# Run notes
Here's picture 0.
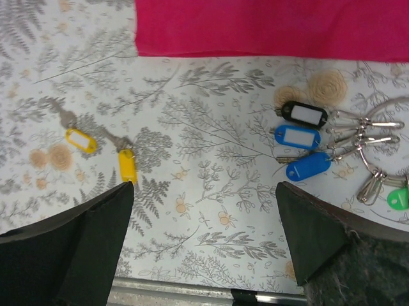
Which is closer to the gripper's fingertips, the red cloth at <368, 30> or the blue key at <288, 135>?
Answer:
blue key
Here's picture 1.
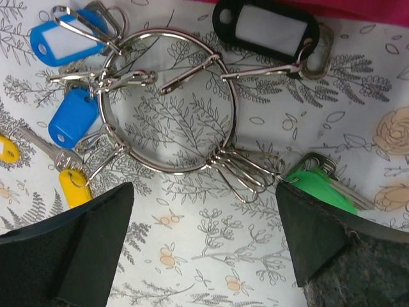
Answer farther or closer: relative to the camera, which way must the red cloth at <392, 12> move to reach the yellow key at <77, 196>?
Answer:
farther
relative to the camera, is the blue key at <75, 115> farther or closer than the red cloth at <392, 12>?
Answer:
farther
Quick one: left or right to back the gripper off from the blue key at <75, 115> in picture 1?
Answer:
right
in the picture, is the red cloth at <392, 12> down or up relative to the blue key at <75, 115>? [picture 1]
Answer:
up
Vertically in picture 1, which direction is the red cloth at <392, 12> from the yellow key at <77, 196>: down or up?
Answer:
up
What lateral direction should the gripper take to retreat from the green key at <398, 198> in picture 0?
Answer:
left
